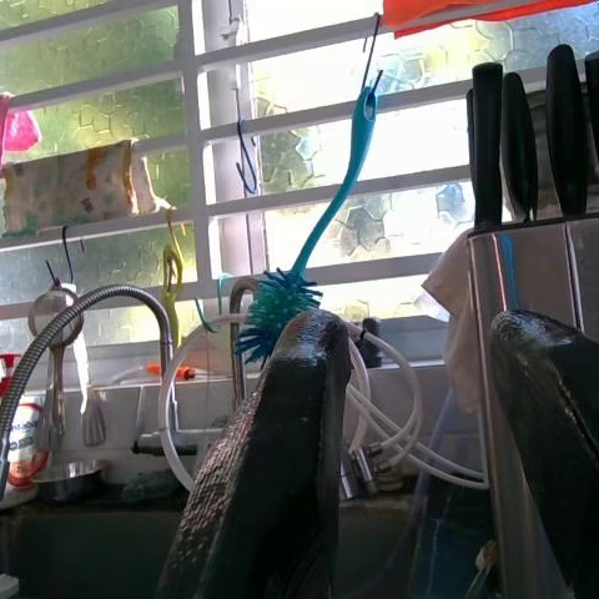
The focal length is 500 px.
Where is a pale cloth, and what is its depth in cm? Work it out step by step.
Location: (80, 187)
Edges: (73, 152), (88, 223)
Size in the image = √((88 − 73)² + (223 − 152)²) = 73 px
Actual size ≈ 10.9 cm
Distance = focal length × actual size / size in the image = 500 × 10.9 / 73 = 74.7 cm
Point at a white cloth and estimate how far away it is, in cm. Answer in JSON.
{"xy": [459, 301], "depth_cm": 45.0}
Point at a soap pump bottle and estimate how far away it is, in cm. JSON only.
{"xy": [23, 431], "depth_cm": 64.0}
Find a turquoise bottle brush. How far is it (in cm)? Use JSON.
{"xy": [278, 306], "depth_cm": 43.0}
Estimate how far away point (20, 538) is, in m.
0.610
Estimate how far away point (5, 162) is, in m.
0.751
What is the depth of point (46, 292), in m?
0.689
